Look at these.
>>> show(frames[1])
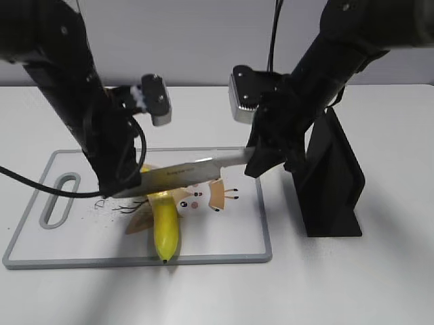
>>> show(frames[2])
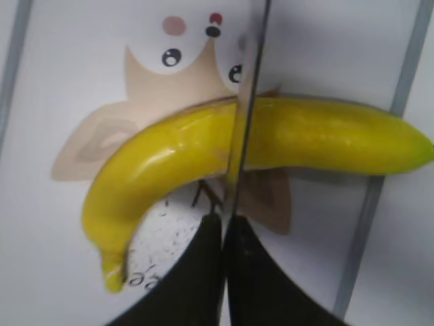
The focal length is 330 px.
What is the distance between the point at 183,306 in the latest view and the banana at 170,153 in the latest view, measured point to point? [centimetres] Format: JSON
{"value_cm": 10.1}
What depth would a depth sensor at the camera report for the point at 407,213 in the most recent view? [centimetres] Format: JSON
{"value_cm": 19.9}
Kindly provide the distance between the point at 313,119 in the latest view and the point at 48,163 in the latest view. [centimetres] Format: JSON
{"value_cm": 15.2}
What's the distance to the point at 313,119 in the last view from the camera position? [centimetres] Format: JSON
{"value_cm": 16.3}
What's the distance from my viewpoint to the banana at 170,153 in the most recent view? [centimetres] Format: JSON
{"value_cm": 16.2}
